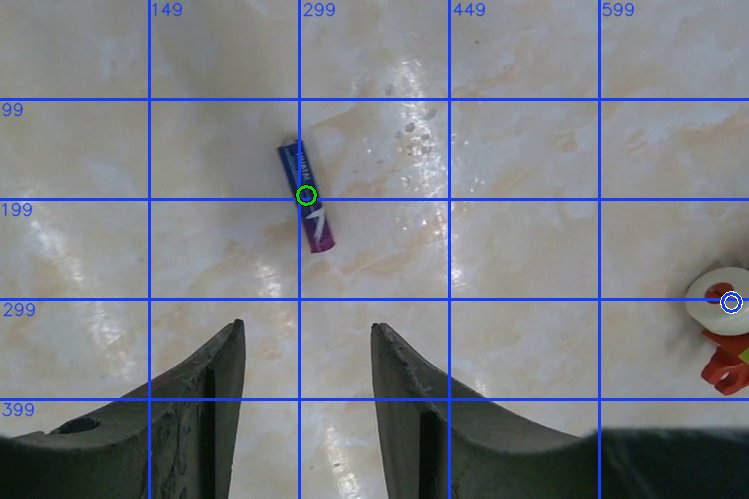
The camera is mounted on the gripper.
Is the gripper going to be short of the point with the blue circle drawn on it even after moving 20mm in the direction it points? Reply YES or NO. YES
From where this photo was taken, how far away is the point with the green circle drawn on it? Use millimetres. 182
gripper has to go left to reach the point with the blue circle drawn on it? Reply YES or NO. NO
